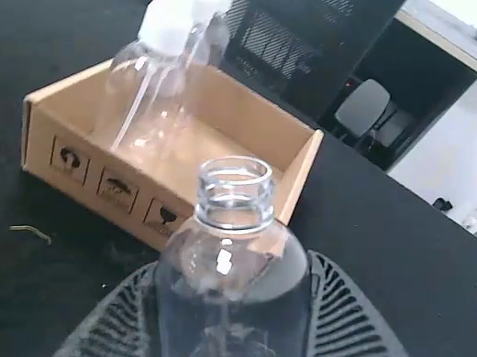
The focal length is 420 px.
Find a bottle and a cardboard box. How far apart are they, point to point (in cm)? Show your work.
Bottle: at (145, 86), depth ~ 22.4 cm
Cardboard box: at (149, 200), depth ~ 23.3 cm
Offset across the image ~ 6.2 cm
Depth offset = 23.3 - 22.4 = 0.9 cm
Straight-line distance = sqrt(offset across the image**2 + depth offset**2) = sqrt(6.2**2 + 0.9**2) = 6.3 cm
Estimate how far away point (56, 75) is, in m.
0.32
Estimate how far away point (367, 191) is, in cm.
40.8
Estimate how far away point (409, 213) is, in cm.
41.6
